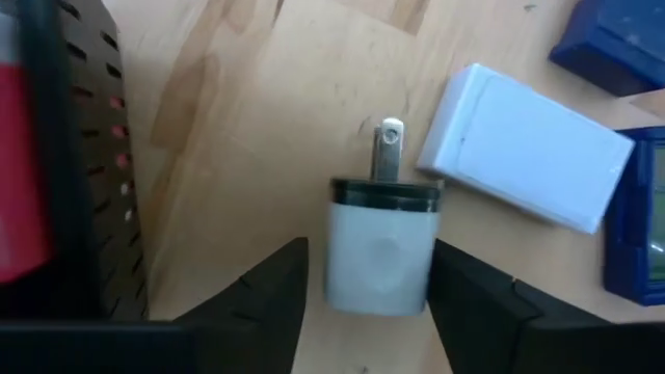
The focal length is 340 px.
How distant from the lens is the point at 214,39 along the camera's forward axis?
0.101 m

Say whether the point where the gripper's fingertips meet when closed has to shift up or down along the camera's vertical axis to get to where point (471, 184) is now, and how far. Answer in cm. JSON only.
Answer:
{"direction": "up", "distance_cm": 2.1}

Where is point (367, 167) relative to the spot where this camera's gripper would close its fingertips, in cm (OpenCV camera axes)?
(0.0, -2.6, 0.2)

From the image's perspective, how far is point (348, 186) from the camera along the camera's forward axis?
0.083m

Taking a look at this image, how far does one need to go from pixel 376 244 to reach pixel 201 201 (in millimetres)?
56

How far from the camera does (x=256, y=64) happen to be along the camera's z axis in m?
0.104

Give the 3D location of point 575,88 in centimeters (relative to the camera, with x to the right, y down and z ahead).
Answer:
(8.7, -3.7, 12.1)

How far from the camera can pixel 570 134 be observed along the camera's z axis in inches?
4.11

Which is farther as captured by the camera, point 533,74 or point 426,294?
point 533,74

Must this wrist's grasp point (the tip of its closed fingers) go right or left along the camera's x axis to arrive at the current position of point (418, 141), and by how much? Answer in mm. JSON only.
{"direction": "right", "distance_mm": 18}

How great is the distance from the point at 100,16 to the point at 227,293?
0.068 m

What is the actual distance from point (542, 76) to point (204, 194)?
0.123 meters

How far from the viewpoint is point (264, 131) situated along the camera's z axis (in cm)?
10.5

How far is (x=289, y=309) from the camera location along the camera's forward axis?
0.078 m

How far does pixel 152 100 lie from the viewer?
3.92 inches

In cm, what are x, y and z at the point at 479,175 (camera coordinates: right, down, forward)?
(4.3, -0.5, 10.0)

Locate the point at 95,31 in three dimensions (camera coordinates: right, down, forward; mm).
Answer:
(-51, -34, 71)

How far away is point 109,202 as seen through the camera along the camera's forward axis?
2.76 inches

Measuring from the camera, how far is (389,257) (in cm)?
8.5

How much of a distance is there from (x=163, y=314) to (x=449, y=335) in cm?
8.5

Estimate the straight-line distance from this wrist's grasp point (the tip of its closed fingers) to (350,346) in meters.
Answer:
0.035

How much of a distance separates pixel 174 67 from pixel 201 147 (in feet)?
0.082

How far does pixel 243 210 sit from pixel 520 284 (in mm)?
78
